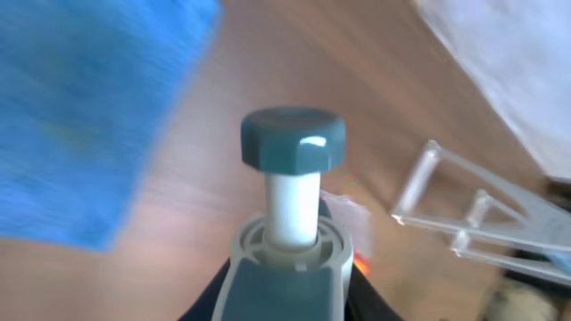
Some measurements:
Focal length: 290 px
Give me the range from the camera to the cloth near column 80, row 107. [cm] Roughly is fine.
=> Roughly 28 cm.
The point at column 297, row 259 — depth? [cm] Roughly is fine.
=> Somewhere near 7 cm.
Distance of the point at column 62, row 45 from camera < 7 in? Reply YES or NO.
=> NO
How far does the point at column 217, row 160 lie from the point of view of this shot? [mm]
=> Looks like 370 mm.
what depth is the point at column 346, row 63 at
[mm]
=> 437 mm or so.
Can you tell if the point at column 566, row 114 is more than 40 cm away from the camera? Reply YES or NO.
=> YES
